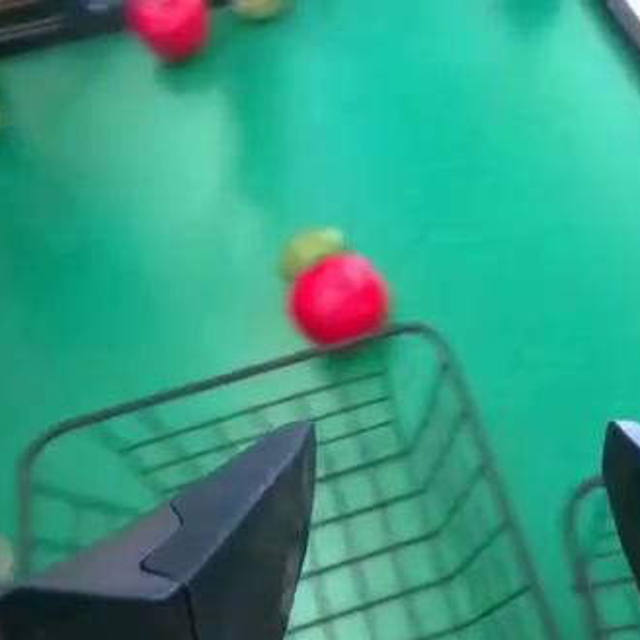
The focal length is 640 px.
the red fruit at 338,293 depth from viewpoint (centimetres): 41.3
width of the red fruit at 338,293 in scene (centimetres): 6.3
